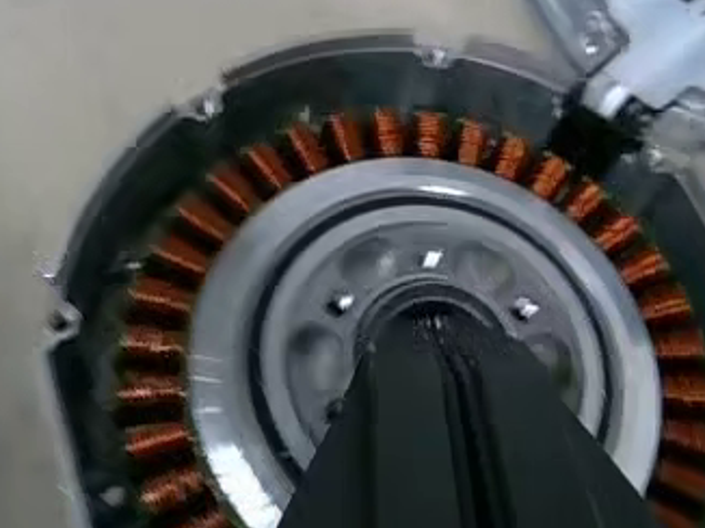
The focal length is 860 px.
From the lens, the point at (673, 355) is about 11.3 centimeters away.
Of the point at (50, 74) and the point at (290, 440), nearest the camera position is the point at (290, 440).
In this photo, of the point at (18, 187) and the point at (610, 410), the one closer to the camera is the point at (610, 410).
The estimated depth of the point at (154, 472) from the camera is 9.7 centimeters.
In this image, the depth of the point at (306, 410) is roughly 10.2 centimeters.
The actual distance between the point at (306, 410) and the point at (18, 187) is close to 6.2 centimeters.
The distance separating the point at (154, 472) and the point at (610, 410) is roughly 5.6 centimeters.
